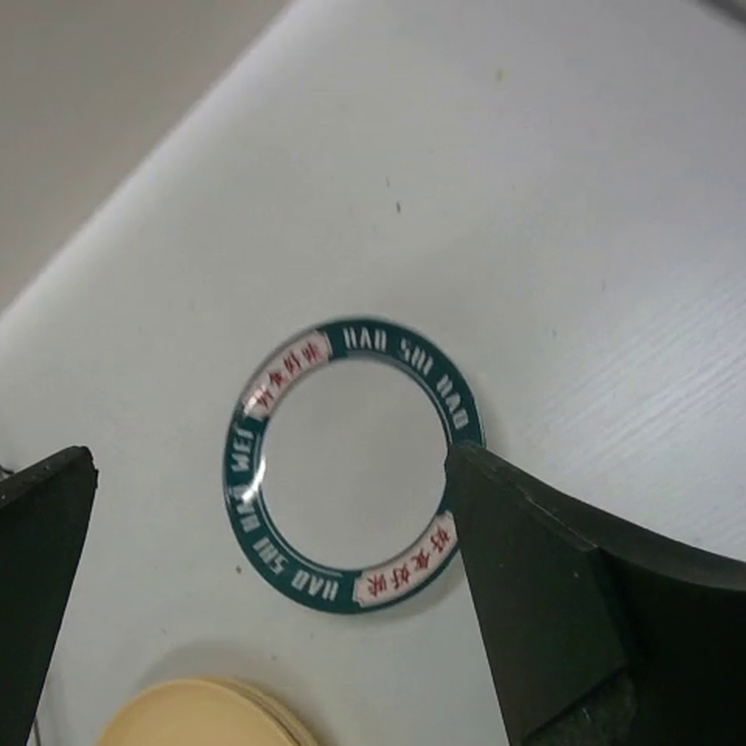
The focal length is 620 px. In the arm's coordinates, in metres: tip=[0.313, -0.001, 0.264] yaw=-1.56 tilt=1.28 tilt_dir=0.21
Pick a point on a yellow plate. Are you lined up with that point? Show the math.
Yellow plate: pixel (185, 711)
Spot straight below the gripper: (518, 533)
Offset right in the picture ≈ -0.230 m
Offset up in the picture ≈ -0.104 m
Picture right, in the arm's axes = (cos(yaw), sin(yaw)) = (cos(-1.56), sin(-1.56)) = (0.011, -1.000)
Picture up, in the arm's axes = (-sin(yaw), cos(yaw)) = (1.000, 0.011)
Move = offset right * picture right + offset up * picture up = -0.230 * (0.011, -1.000) + (-0.104) * (1.000, 0.011) = (-0.107, 0.229) m
New position = tip + move = (0.313, -0.001) + (-0.107, 0.229) = (0.206, 0.228) m
Length of the move = sqrt((-0.107)^2 + 0.229^2) = 0.253 m
Lined up (within 0.02 m)? 0.253 >= 0.02, so no
